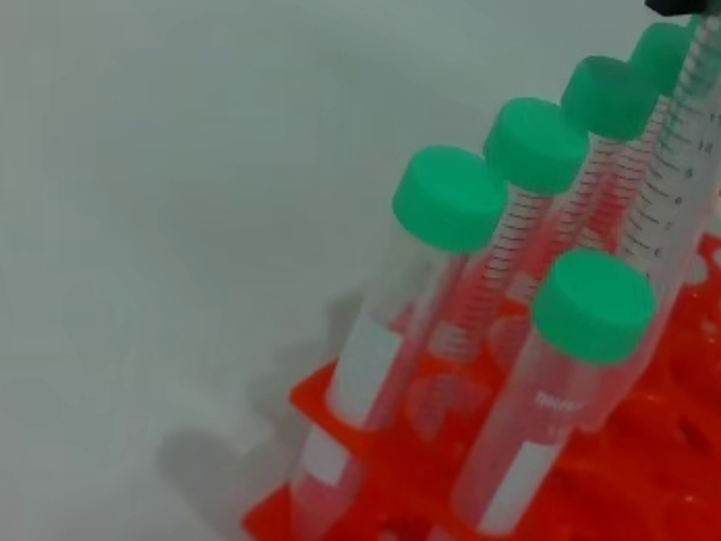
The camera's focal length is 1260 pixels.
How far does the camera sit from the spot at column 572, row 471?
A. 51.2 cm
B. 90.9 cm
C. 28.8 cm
C
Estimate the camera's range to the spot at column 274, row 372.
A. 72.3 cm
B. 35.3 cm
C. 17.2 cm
B
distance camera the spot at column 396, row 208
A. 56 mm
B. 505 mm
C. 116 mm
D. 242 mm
D
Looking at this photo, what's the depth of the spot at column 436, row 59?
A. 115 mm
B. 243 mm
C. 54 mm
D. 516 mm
D
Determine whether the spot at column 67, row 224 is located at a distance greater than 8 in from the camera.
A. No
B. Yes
B
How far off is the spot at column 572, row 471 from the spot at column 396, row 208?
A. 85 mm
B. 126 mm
A
